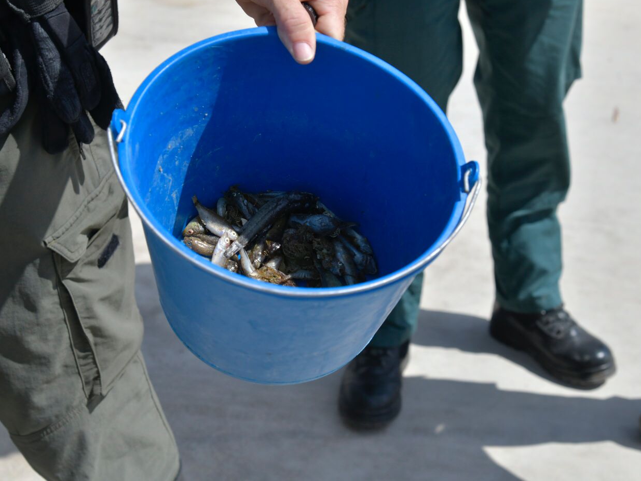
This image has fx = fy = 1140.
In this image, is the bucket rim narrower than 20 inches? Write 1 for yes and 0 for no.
1
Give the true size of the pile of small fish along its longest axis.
I'd say 7.6 inches.
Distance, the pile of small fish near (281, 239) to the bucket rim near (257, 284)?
About 10.9 inches.
